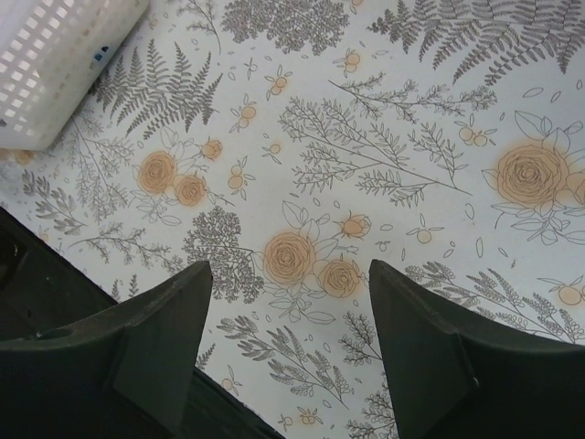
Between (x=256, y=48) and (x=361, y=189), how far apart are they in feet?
0.527

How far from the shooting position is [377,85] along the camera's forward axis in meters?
0.273

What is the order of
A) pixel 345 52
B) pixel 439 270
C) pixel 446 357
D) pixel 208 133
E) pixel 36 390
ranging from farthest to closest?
pixel 208 133 → pixel 345 52 → pixel 439 270 → pixel 446 357 → pixel 36 390

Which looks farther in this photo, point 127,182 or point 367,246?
point 127,182

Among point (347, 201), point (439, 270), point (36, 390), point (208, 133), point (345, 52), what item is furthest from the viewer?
point (208, 133)

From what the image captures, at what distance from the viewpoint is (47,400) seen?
0.056 m

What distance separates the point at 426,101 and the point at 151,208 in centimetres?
24.0

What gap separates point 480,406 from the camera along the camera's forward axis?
0.063m

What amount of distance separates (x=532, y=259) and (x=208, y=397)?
0.799ft

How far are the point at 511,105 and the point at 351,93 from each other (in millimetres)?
111

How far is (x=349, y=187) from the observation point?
265 millimetres

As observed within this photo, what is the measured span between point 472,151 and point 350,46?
12.7cm

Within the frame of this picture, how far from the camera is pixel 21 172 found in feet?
1.224

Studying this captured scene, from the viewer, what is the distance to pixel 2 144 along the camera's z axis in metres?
0.314

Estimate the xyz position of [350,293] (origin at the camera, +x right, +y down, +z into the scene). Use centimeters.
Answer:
(4.0, 4.9, 25.1)

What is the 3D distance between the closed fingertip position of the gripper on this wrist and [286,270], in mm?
120

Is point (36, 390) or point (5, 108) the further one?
point (5, 108)

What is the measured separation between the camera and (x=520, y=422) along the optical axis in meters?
0.056

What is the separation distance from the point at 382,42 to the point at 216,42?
0.151m

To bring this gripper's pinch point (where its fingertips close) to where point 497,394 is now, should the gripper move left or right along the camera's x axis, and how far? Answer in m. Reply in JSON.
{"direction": "right", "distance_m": 0.034}

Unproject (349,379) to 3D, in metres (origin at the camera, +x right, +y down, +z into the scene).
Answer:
(0.038, 0.105, 0.241)

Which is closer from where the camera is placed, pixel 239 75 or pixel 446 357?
pixel 446 357

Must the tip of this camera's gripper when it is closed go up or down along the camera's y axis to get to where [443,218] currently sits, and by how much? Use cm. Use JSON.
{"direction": "up", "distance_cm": 2.3}

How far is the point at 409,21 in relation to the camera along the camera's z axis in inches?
10.79

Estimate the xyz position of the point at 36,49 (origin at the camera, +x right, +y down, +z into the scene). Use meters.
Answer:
(-0.203, -0.137, 0.280)

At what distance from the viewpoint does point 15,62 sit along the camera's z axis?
10.70 inches

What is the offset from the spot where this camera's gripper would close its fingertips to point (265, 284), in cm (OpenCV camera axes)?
(-1.9, 2.7, 12.2)
